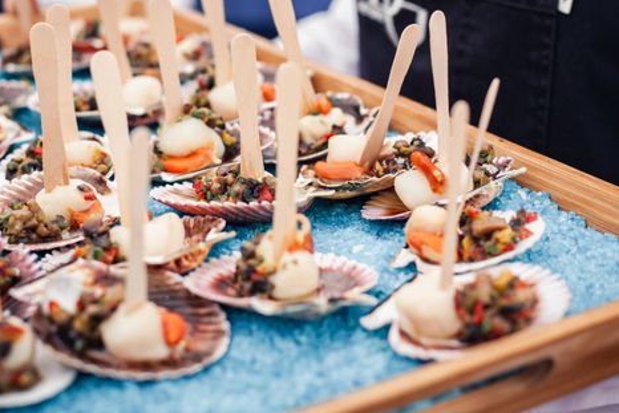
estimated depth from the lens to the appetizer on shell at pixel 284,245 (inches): 23.9
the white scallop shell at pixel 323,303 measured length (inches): 3.1
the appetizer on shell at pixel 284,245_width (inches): 3.0
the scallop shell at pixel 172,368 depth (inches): 22.0
